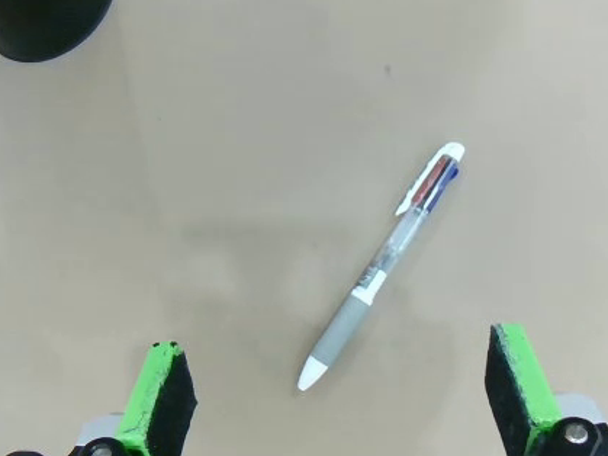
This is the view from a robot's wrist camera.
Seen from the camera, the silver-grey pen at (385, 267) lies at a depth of 10 inches.
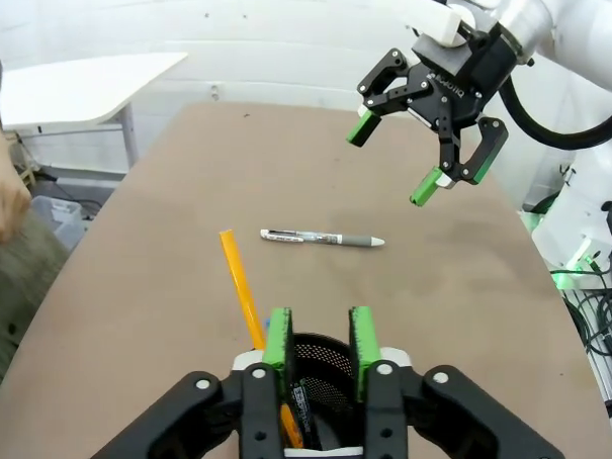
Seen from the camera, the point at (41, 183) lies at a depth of 70 inches.
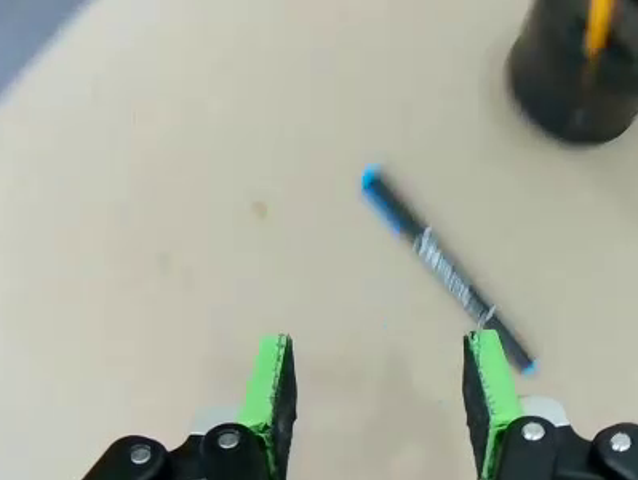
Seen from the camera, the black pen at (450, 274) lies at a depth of 11 inches.
